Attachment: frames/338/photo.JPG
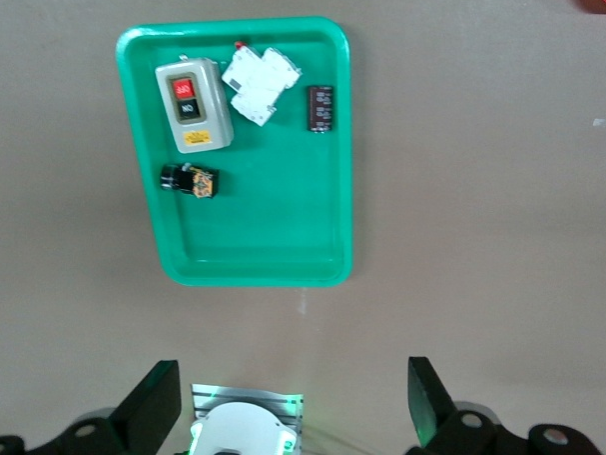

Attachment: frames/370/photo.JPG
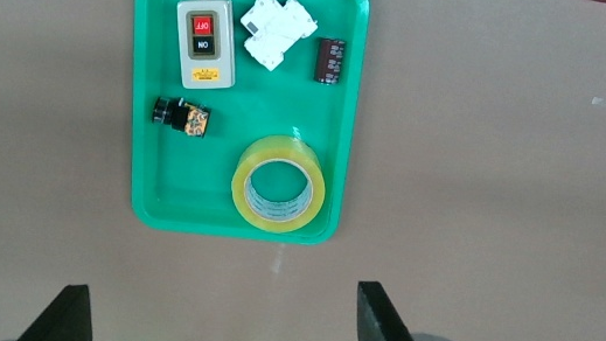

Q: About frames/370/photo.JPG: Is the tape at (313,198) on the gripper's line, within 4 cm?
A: no
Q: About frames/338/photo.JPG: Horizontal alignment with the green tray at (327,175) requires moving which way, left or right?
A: right
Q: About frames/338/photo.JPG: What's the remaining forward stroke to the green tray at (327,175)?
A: 34.2 cm
